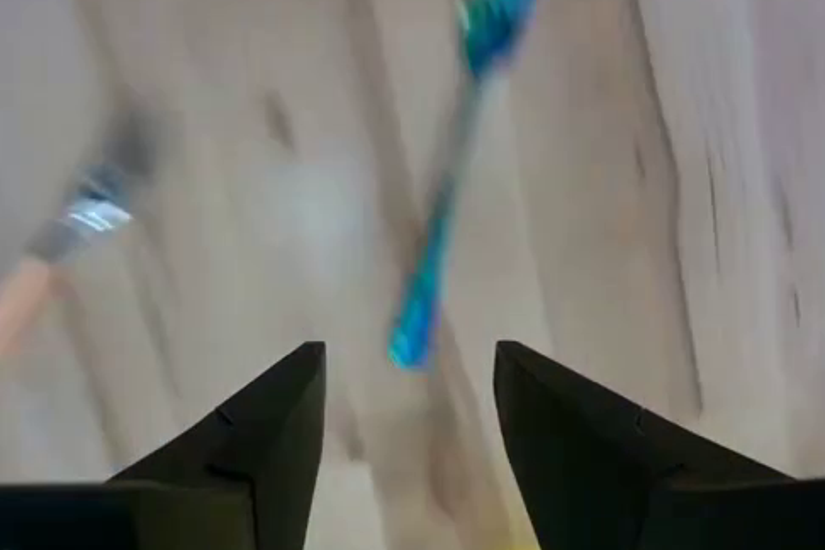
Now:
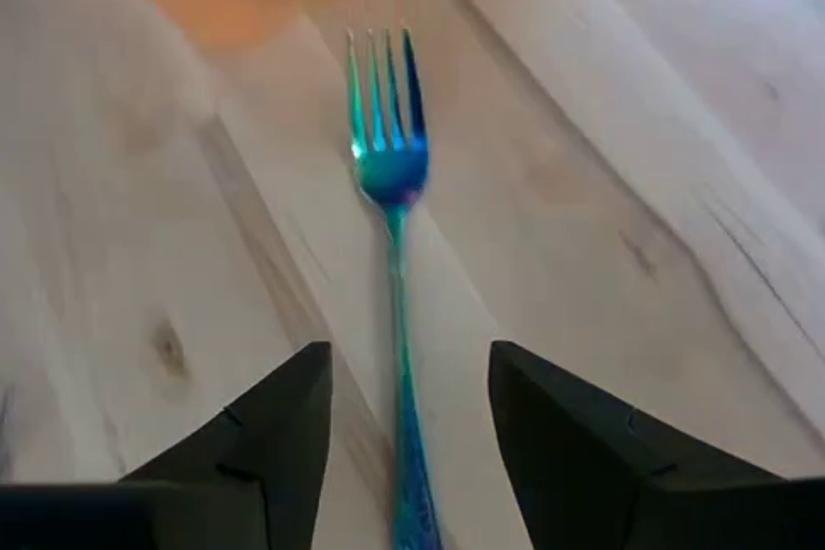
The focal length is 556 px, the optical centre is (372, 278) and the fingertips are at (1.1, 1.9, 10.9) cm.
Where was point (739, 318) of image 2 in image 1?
[682, 225]
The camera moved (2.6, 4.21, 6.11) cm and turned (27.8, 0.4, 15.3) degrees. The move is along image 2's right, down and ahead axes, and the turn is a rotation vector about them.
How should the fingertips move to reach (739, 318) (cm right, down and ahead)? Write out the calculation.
In image 1: (682, 225)
Lens distortion: small
With the camera's turn undone = (682, 225) rotated by (-27.8, -0.4, -15.3) degrees = (700, 416)
Disparity in y = 416 - 318 = 98 px
Pixels from centre = 416 - 278 = 138 px
Depth = (focal length × move down - pixels from centre × move ahead) / disparity = (556 × 4.21 - 138 × 6.11) / 98 = (2340.76 - 843.18) / 98 = 1497.58 / 98 = 15.3 cm
Right of the camera = (x - centre x) × depth / focal length = (739 - 372) × 15.3 / 556 = 10.1 cm
Down from the camera = (y - centre y) × depth / focal length = (318 - 278) × 15.3 / 556 = 1.1 cm
Offset = (right, down, depth) - fingertips = (10.1, 1.1, 15.3) - (1.1, 1.9, 10.9) = (9.0, -0.8, 4.4) cm
Between the fingers? no
